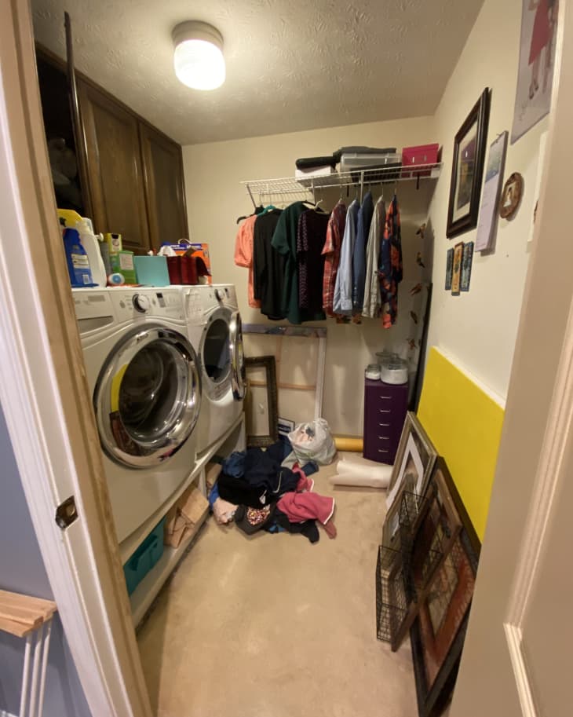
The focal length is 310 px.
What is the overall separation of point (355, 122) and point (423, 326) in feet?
4.83

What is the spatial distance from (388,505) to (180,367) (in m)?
1.47

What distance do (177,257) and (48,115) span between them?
95 centimetres

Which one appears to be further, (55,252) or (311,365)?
(311,365)

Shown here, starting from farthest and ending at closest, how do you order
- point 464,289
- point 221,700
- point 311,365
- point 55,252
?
point 311,365
point 464,289
point 221,700
point 55,252

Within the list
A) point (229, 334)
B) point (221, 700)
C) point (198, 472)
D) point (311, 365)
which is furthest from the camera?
point (311, 365)

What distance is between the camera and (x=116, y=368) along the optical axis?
1044 millimetres

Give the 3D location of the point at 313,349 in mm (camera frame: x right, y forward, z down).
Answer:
(222, 2518, -77)

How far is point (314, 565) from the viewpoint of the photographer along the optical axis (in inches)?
59.8

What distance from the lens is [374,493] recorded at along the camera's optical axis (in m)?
2.03

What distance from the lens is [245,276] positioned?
2572 mm

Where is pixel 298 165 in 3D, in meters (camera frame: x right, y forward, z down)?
(0.08, 1.92, -1.21)

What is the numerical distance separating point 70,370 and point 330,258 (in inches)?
64.3

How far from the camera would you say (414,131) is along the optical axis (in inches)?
81.4

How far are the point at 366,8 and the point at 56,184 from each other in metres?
1.62

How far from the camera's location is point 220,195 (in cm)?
245

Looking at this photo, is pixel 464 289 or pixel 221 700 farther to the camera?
pixel 464 289

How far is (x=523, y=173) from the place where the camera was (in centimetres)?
91

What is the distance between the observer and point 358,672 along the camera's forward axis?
1.12 meters

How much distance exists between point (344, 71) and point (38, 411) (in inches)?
80.3

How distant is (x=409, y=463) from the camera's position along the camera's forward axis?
1.74 m

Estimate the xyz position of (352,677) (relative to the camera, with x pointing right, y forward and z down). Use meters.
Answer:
(0.24, 1.10, 1.15)

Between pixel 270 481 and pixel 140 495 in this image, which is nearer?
pixel 140 495
